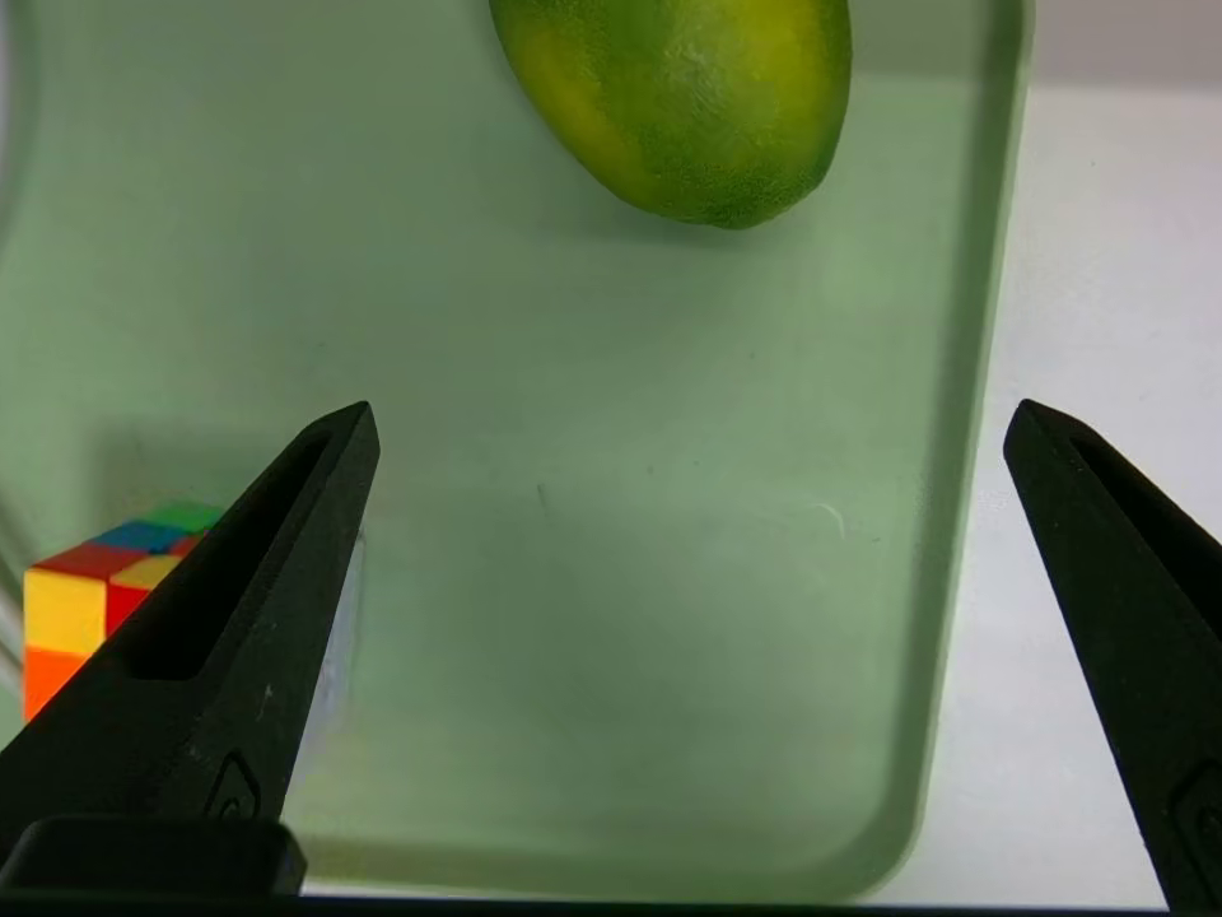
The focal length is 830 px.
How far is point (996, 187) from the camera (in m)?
0.205
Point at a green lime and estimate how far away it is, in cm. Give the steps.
Pixel: (686, 101)
Edge pixels: (540, 115), (844, 115)
Size in pixels = 844 - 540 = 304 px
True size ~ 5.9 cm
Distance = focal length * true size / size in pixels = 830 * 5.9 / 304 = 16.1 cm
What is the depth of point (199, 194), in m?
0.211
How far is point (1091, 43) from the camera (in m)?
0.199
